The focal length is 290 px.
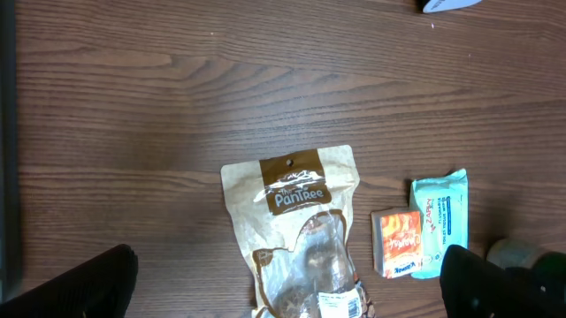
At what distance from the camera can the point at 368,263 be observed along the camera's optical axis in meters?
0.357

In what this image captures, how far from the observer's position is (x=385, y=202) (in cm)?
35.8

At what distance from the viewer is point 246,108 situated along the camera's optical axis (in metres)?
0.319

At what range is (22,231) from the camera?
0.282 metres

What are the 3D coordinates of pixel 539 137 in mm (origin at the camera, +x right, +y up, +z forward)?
(359, 31, 400)

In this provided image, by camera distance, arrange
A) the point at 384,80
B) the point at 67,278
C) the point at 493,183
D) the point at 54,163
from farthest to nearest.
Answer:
the point at 493,183 → the point at 384,80 → the point at 54,163 → the point at 67,278

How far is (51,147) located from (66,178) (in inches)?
1.35

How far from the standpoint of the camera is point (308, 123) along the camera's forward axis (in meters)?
0.333

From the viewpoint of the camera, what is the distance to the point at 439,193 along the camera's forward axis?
1.133 ft

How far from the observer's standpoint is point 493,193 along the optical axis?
0.389 meters

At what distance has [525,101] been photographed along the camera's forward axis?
39.2cm

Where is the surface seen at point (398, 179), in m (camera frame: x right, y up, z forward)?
(0.144, -0.025, 0.360)

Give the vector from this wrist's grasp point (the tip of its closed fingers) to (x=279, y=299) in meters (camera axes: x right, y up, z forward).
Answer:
(-0.003, -0.123, 0.224)

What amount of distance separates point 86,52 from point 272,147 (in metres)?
0.212

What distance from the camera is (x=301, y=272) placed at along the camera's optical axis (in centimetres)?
32.4

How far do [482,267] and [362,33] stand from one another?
32.5 centimetres

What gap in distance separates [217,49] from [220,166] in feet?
0.418

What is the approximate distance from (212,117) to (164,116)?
1.94 inches

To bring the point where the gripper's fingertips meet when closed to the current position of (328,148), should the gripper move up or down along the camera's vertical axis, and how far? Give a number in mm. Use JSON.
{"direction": "up", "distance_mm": 46}

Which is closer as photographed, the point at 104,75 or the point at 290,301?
the point at 104,75

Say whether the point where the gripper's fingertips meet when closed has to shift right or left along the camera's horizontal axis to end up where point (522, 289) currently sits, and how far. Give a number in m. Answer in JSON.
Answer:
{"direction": "right", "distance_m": 0.056}

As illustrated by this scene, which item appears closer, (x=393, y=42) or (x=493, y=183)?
(x=393, y=42)

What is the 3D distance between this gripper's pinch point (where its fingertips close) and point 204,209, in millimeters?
237

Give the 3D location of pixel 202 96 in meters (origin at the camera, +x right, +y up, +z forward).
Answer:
(-0.088, 0.068, 0.309)

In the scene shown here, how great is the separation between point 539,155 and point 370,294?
30.9 cm

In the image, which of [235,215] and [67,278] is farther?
[235,215]

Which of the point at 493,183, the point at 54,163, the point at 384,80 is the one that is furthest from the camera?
the point at 493,183
